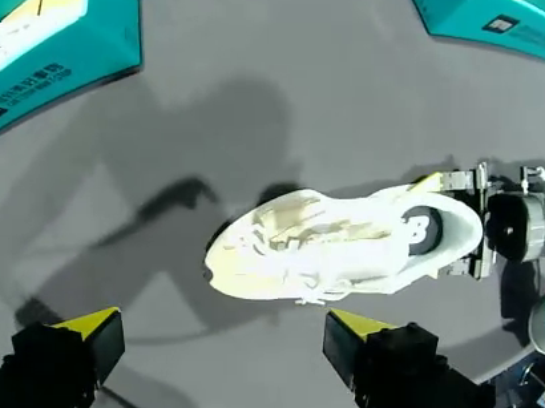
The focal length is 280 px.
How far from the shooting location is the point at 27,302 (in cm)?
34.0

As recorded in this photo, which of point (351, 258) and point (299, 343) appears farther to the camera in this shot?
point (299, 343)

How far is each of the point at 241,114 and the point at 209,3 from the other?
0.177m

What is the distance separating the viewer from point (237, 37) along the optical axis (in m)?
0.313

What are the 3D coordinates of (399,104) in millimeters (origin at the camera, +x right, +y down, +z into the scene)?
(165, -126, 319)

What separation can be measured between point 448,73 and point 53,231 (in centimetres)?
62.9

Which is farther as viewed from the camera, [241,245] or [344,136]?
[344,136]

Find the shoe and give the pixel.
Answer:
(339, 255)

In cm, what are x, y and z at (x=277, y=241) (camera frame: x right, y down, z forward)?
(0.5, 3.5, 26.4)

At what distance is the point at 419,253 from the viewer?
0.291 m

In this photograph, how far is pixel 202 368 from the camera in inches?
13.55

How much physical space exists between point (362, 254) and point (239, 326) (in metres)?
0.193

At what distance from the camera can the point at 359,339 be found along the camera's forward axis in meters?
0.083

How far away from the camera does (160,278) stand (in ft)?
1.099

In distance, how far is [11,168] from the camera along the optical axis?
324 mm

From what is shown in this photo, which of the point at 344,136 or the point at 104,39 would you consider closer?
the point at 104,39

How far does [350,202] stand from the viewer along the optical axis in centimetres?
26.6

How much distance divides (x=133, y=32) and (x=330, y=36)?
25.7 centimetres
